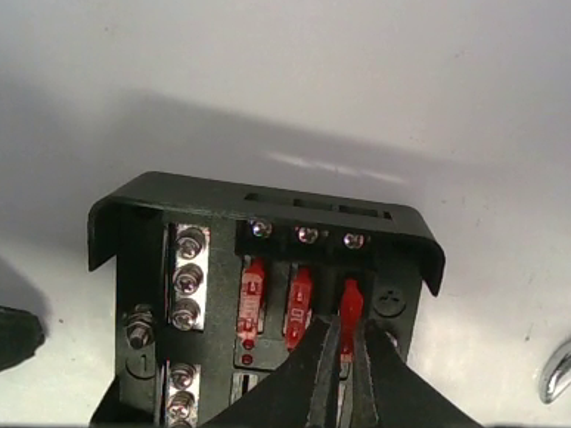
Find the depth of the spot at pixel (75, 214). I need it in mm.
The depth is 179 mm.
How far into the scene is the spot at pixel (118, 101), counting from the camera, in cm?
Roughly 16.9 cm from the viewpoint.
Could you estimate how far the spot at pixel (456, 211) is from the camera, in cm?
It's roughly 17.0 cm from the lens.
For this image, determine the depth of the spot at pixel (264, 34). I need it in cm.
Its depth is about 16.1 cm.
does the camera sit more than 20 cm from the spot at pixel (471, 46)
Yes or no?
No.
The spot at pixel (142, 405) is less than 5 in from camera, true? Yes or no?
No.
